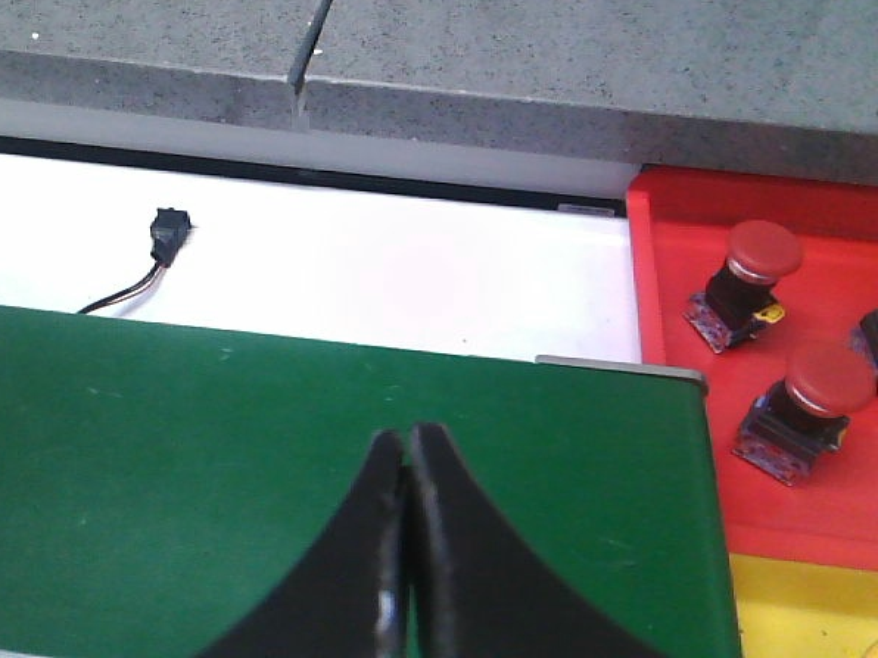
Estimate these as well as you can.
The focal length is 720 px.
Which way do you shift the gripper sideways to narrow the gap between it and the red plastic tray at (821, 521)?
right

In camera-relative terms, what left/right, up/down and forward/back movement carries the red plastic tray at (821, 521) to the position of the yellow tray at (800, 610)? I need it in metres. No need to be exact. Count left and down and forward as positive.
+0.02, +0.03, -0.03

